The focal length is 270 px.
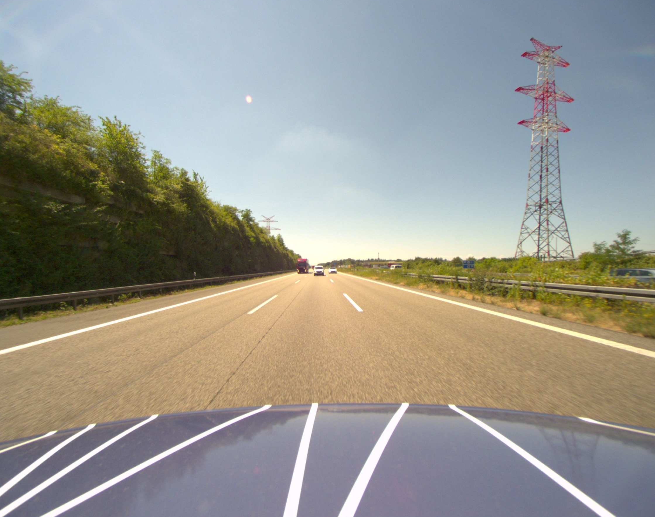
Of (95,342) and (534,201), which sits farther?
(534,201)

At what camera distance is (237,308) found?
35.4ft

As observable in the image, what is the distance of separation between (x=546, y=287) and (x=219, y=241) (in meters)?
34.7

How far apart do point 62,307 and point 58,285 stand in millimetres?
2534

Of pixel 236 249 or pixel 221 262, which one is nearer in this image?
pixel 221 262

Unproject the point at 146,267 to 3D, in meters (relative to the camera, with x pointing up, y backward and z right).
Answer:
(-0.64, -18.28, -12.95)

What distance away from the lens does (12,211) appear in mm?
11095

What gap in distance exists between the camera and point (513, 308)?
9683 mm

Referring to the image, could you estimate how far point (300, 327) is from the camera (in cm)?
729

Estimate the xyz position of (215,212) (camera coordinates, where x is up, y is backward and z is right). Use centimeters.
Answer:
(634, -3712, -1591)

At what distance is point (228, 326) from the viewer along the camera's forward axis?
7.58m

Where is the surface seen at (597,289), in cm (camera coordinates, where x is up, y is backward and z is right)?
(-93, -811, 778)

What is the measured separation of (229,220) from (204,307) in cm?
3263

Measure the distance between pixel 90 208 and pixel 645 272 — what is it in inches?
2049

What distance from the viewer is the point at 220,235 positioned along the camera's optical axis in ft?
117

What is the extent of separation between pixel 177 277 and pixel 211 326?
1679 centimetres

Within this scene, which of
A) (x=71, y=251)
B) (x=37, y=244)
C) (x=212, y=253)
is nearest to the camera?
(x=37, y=244)

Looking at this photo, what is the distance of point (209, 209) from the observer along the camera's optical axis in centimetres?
3629

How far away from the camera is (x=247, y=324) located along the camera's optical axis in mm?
7735

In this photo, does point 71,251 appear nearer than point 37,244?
No

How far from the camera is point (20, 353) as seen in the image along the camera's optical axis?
5.37 m

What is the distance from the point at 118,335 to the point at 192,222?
78.7 ft

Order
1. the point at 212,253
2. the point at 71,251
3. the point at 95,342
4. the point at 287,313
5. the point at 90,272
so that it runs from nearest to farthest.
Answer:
the point at 95,342 → the point at 287,313 → the point at 90,272 → the point at 71,251 → the point at 212,253
